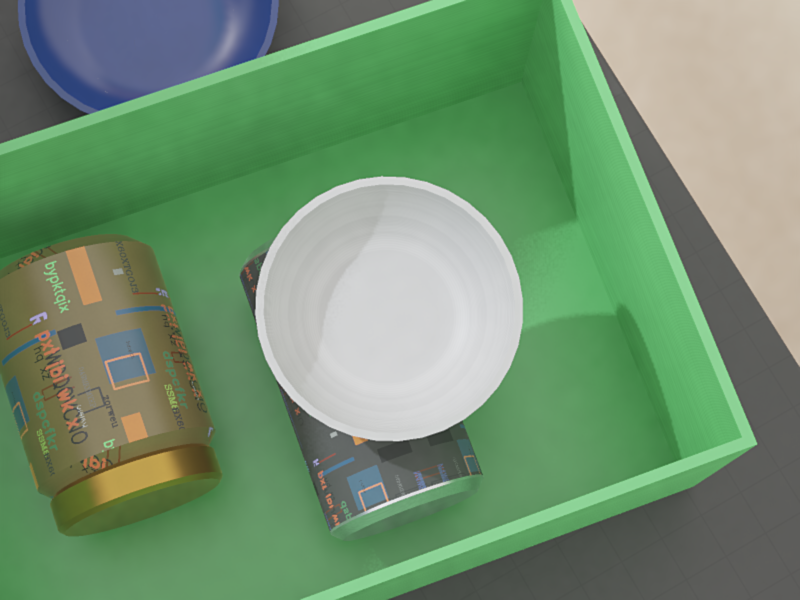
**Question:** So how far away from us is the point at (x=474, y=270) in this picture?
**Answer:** 65.9 centimetres

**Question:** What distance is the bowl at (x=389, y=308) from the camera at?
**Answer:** 66.2 centimetres

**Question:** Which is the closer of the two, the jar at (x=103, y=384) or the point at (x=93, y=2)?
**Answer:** the jar at (x=103, y=384)

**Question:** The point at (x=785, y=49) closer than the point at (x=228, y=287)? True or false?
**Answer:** false

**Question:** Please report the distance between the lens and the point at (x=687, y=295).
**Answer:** 61.9 centimetres

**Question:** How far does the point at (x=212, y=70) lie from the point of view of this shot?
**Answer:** 75.7 centimetres

